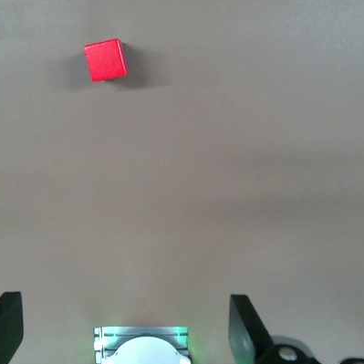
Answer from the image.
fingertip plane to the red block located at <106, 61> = 15 inches
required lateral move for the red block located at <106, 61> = left
